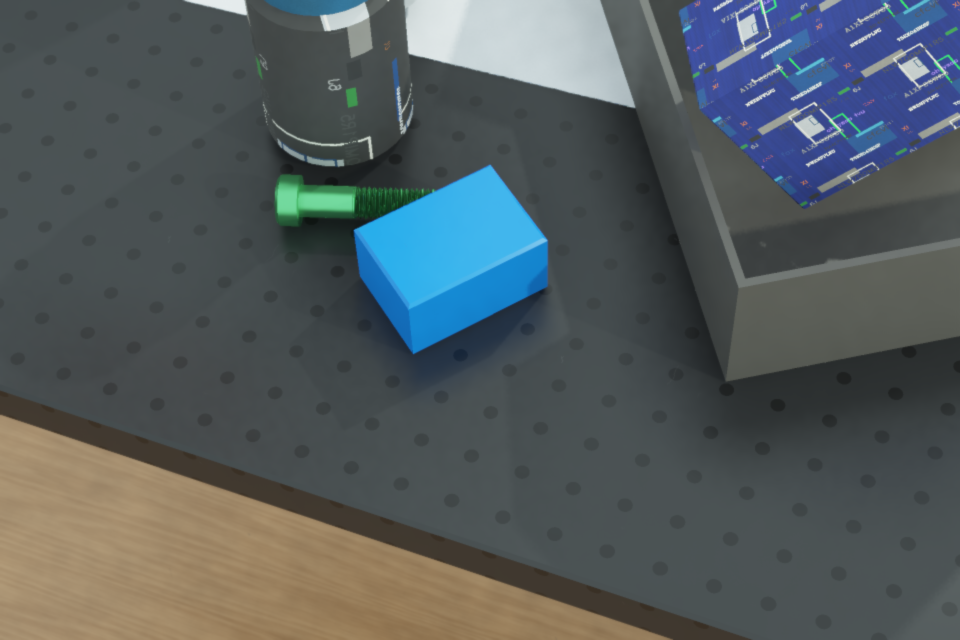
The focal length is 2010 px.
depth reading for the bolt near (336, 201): 957 millimeters
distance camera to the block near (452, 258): 911 millimeters
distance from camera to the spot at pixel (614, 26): 1023 millimeters
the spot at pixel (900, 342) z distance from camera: 920 millimeters
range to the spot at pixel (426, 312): 908 millimeters
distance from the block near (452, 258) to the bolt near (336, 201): 78 millimeters
